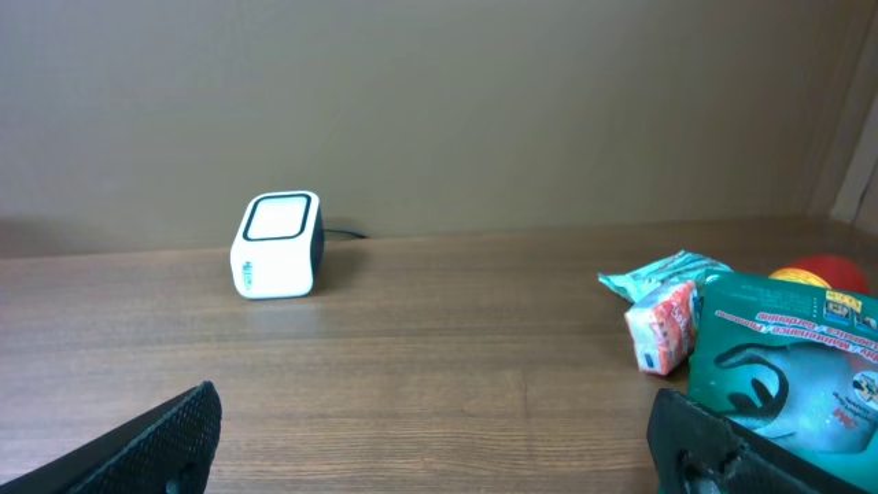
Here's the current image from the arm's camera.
Q: From the tips of the fingers, how far forward along the approach axis is the packet seen at 785,357?
a: 3.2cm
b: 17.7cm
c: 5.6cm
d: 10.0cm
A: b
Q: State whether the packet seen at 785,357 appears left or right of the gripper.
a: left
b: right
A: b
